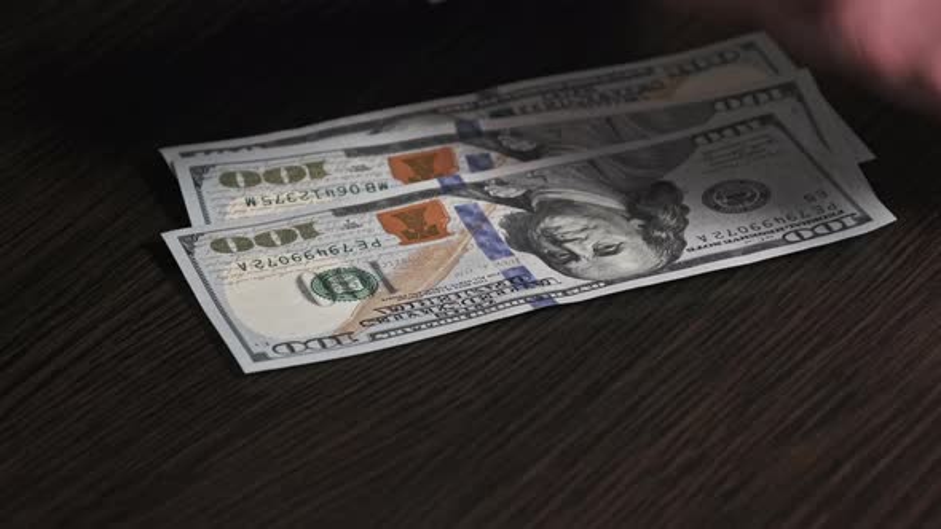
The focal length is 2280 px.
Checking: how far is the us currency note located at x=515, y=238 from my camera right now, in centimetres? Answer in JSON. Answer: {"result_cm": 51.2}
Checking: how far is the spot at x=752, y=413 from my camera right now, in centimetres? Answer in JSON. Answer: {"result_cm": 46.6}
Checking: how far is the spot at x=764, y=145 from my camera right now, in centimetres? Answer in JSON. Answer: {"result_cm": 54.2}
